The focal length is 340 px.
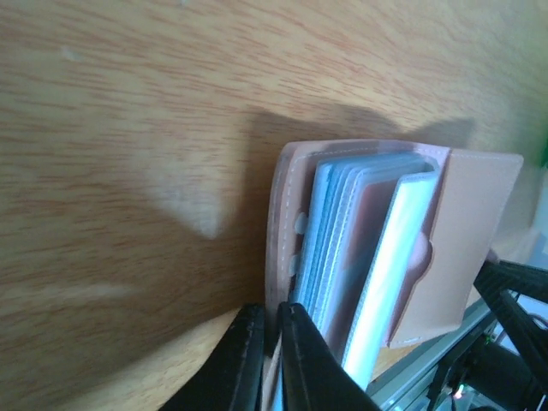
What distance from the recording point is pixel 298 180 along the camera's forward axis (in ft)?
0.29

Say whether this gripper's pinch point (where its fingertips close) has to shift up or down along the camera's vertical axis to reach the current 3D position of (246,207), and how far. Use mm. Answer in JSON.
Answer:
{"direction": "up", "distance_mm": 33}

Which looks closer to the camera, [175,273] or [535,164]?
[175,273]

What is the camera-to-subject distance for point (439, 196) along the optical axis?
141 millimetres

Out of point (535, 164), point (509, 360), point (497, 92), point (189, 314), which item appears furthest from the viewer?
point (509, 360)

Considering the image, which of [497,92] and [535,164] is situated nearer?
[497,92]

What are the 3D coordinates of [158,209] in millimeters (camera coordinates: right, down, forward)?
(-25, 1, 75)

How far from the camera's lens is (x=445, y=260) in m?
0.16

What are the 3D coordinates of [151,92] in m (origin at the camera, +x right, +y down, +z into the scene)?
(-0.023, -0.022, 0.065)

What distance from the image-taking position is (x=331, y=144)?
9.5 centimetres

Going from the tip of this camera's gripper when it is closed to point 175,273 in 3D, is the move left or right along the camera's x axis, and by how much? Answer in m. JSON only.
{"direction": "left", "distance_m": 0.025}

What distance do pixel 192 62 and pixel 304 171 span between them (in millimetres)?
38

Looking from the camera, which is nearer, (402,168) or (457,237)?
(402,168)

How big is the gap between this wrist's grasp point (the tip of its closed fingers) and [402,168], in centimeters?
6.0

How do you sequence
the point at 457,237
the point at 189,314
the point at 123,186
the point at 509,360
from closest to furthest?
the point at 123,186 → the point at 189,314 → the point at 457,237 → the point at 509,360

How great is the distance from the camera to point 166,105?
0.223 feet

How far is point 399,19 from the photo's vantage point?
109 millimetres

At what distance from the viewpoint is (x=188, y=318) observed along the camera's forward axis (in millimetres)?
92

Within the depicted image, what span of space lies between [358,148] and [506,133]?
0.630 feet

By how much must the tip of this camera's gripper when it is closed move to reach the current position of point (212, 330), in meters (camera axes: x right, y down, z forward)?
(-0.018, 0.004, 0.005)

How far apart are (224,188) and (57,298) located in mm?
43

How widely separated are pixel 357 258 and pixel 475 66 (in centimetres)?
12.7

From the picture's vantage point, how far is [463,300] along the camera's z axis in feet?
0.60

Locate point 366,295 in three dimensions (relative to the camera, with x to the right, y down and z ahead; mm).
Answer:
(30, 29, 105)

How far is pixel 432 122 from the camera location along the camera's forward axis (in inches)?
5.94

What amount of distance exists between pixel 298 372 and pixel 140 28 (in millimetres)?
69

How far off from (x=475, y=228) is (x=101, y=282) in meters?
0.16
